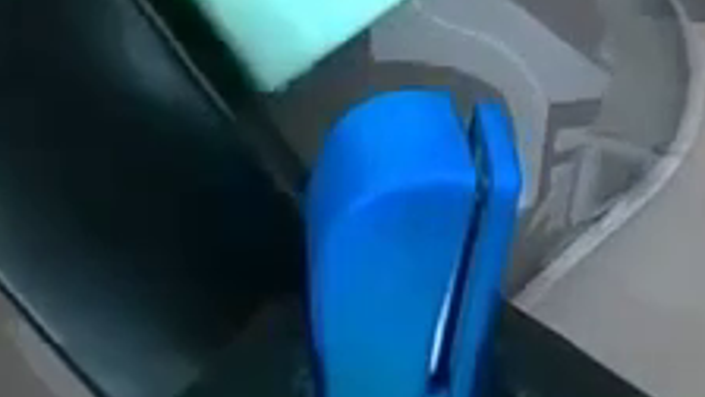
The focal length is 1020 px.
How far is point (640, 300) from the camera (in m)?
0.151
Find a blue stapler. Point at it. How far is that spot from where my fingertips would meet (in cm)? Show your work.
Where the fingertips would meet: pixel (377, 335), depth ≈ 10.9 cm
Blue stapler: pixel (410, 206), depth ≈ 8.4 cm
Forward = object depth − fingertip depth = 8.4 − 10.9 = -2.5 cm
Right of the fingertips ≈ 0.0 cm
Down from the fingertips ≈ -1.5 cm
Total distance = √(forward² + right² + down²) = √((-2.5)² + 0.0² + (-1.5)²) = 2.9 cm
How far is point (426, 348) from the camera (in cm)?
9.0
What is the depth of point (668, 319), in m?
0.152
